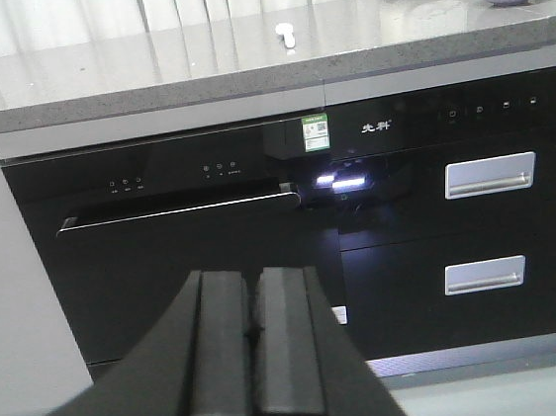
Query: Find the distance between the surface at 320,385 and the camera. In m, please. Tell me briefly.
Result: Estimated at 0.075 metres.
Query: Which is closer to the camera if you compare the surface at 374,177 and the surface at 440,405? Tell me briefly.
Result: The surface at 374,177 is nearer.
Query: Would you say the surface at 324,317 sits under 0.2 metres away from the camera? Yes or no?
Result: yes
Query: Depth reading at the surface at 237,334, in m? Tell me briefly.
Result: 0.090 metres, roughly.
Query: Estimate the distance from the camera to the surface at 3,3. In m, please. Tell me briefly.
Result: Its depth is about 1.322 metres.
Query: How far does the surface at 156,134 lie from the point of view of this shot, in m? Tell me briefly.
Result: It's about 0.862 metres away.
